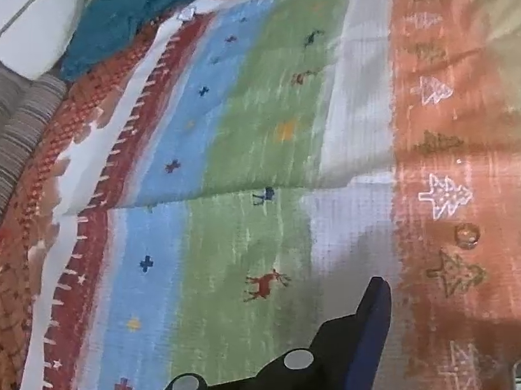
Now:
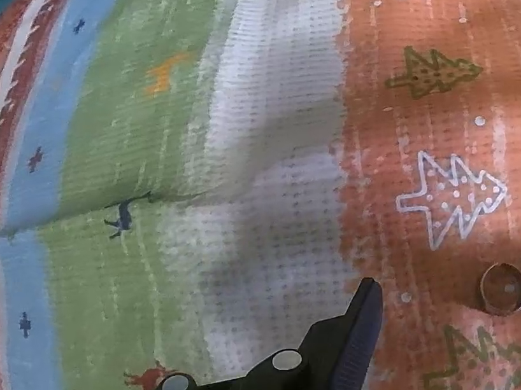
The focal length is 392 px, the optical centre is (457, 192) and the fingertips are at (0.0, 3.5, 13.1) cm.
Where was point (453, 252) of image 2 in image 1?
[444, 221]
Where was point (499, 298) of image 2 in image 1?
[466, 241]
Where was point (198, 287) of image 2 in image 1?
[312, 229]
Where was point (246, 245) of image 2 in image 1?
[343, 210]
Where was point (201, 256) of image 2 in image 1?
[316, 213]
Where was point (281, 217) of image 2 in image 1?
[362, 198]
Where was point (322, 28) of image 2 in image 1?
[381, 118]
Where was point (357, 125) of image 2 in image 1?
[401, 160]
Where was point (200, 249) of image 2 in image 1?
[317, 210]
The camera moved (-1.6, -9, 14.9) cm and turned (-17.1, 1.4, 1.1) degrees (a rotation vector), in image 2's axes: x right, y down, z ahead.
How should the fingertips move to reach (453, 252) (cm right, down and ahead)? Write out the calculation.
Match in image 1: (444, 221)
Lens distortion: small
Without the rotation = (444, 221) rotated by (17.1, -1.4, -1.1) degrees = (433, 103)
Shift in y = 103 − 252 = -149 px
Pixels from centre = 103 − 192 = -89 px
Depth = (focal length × move down − pixels from centre × move ahead) ÷ shift = (392 × (-9) − (-89) × 14.9) ÷ (-149) = (-3528 − (-1326.1)) ÷ (-149) = -2201.9 ÷ (-149) = 14.8 cm
Right of the camera = (x − centre x) × depth ÷ focal length = (453 − 457) × 14.8 ÷ 392 = -0.2 cm
Down from the camera = (y − centre y) × depth ÷ focal length = (252 − 192) × 14.8 ÷ 392 = 2.3 cm
From the fingertips = (right, down, depth) − fingertips = (-0.2, 2.3, 14.8) − (0.0, 3.5, 13.1) = (-0.2, -1.2, 1.7) cm
Between the fingers? no
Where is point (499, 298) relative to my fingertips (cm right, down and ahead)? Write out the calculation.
Match in image 1: (466, 241)
Lens distortion: small
Without the rotation = (466, 241) rotated by (17.1, -1.4, -1.1) degrees = (456, 123)
Shift in y = 123 − 298 = -175 px
Pixels from centre = 123 − 192 = -69 px
Depth = (focal length × move down − pixels from centre × move ahead) ÷ shift = (392 × (-9) − (-69) × 14.9) ÷ (-175) = (-3528 − (-1028.1)) ÷ (-175) = -2499.9 ÷ (-175) = 14.3 cm
Right of the camera = (x − centre x) × depth ÷ focal length = (499 − 457) × 14.3 ÷ 392 = 1.5 cm
Down from the camera = (y − centre y) × depth ÷ focal length = (298 − 192) × 14.3 ÷ 392 = 3.9 cm
From the fingertips = (right, down, depth) − fingertips = (1.5, 3.9, 14.3) − (0.0, 3.5, 13.1) = (1.5, 0.4, 1.2) cm
Between the fingers? maybe
